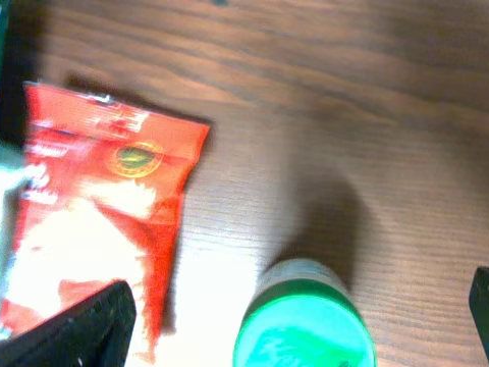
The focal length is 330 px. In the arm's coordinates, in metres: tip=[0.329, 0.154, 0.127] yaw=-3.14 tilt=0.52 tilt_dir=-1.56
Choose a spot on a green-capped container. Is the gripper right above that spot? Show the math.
Green-capped container: at (303, 326)
Where the gripper would land: (295, 250)
Offset right in the image ≈ 0.004 m
Offset up in the image ≈ -0.022 m
Image right, in the arm's axes = (cos(yaw), sin(yaw)) = (cos(-3.14), sin(-3.14)) = (-1.000, -0.002)
Image up, in the arm's axes = (-sin(yaw), cos(yaw)) = (0.002, -1.000)
Move = offset right · image right + offset up · image up = 0.004 · (-1.000, -0.002) + (-0.022) · (0.002, -1.000) = (-0.004, 0.022) m
Goal = tip + move = (0.329, 0.154) + (-0.004, 0.022) = (0.325, 0.176) m
Distance to move = √((-0.004)² + 0.022²) = 0.022 m
Lined up (within 0.02 m)? 0.022 ≥ 0.02, so no
